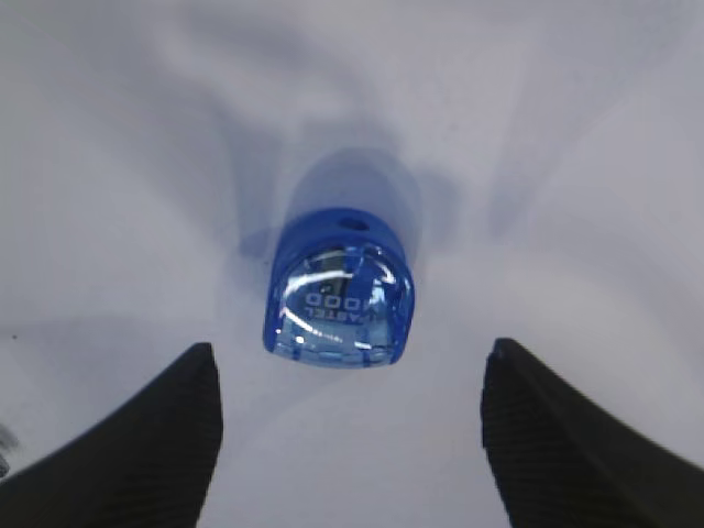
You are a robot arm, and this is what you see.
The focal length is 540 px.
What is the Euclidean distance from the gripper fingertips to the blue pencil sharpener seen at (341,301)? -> about 14 millimeters
